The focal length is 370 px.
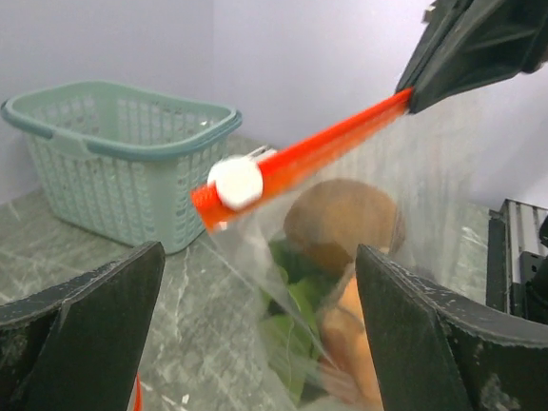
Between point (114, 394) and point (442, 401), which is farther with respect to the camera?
point (114, 394)

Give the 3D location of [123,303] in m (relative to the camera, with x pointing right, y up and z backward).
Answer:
(-0.047, -0.030, -0.114)

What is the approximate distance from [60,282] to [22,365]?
0.446 m

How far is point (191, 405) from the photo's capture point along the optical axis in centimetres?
34.0

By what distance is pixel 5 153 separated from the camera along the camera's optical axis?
56.5cm

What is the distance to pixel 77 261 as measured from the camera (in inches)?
19.30

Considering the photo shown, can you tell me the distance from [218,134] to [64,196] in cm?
24.0

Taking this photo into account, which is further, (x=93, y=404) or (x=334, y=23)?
(x=334, y=23)

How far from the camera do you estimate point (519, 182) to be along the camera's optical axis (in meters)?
0.716

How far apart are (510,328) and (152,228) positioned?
45.4 centimetres

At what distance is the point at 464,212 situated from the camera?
68.8 cm

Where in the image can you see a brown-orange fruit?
[341, 220]

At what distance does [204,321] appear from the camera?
1.394 ft

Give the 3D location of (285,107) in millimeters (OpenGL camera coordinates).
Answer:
(28, 228, -874)

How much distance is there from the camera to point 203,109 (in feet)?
1.842

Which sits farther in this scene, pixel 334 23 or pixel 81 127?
pixel 334 23

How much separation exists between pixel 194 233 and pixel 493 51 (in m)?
0.426

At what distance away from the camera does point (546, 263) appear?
0.477m
